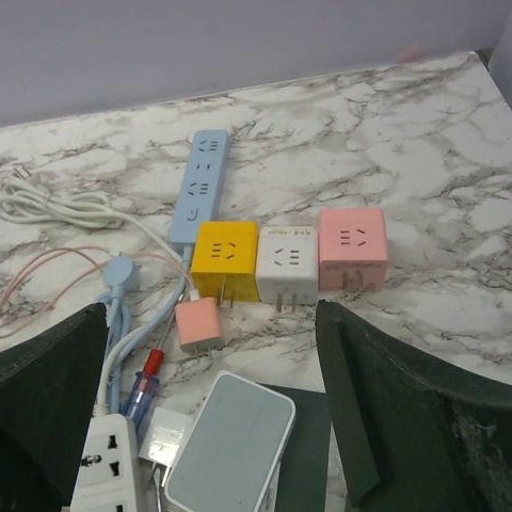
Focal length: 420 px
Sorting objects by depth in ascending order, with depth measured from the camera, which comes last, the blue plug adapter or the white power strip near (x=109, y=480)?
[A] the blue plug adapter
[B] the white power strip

[A]

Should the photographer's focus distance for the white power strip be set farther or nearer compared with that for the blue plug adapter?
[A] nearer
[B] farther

[A]

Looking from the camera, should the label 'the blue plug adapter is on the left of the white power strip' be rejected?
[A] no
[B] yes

[B]

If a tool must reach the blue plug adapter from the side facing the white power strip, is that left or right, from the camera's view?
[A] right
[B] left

[B]

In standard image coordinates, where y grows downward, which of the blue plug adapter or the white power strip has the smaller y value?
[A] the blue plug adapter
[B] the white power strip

[A]

